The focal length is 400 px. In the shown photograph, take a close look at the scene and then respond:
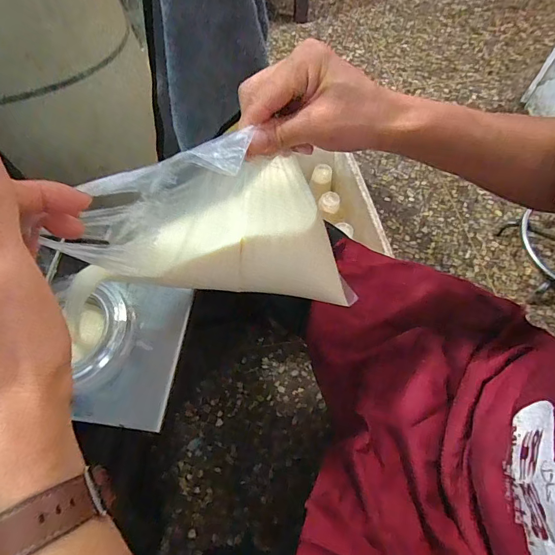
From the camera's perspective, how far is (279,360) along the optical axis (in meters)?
0.959

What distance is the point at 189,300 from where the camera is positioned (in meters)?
0.447

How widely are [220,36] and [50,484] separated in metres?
0.361

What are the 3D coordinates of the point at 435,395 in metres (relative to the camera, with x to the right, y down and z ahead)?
(0.178, 0.133, 0.449)

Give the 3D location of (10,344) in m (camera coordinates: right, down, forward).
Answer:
(-0.120, 0.030, 0.179)

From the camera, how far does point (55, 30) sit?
1.562 feet

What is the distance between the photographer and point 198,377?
94.5cm

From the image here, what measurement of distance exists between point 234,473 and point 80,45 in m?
0.805

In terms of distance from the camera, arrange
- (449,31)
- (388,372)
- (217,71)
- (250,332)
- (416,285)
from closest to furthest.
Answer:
(217,71) → (388,372) → (416,285) → (250,332) → (449,31)

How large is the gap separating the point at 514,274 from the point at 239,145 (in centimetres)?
101.8

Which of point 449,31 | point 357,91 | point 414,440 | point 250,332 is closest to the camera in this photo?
point 357,91

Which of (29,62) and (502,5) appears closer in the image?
(29,62)

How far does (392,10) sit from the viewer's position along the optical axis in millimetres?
1626

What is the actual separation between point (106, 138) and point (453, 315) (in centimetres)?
54.3

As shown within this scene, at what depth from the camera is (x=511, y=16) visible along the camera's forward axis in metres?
1.626

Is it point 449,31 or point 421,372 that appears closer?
point 421,372

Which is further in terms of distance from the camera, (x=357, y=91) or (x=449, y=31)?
(x=449, y=31)

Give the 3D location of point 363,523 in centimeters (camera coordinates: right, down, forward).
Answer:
(8.7, 24.7, 40.1)

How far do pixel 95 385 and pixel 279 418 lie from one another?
564 mm

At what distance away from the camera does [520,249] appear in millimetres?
1098

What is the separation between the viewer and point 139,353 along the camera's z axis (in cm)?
42.6

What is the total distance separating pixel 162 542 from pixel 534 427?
0.737m

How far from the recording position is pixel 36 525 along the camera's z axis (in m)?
0.163
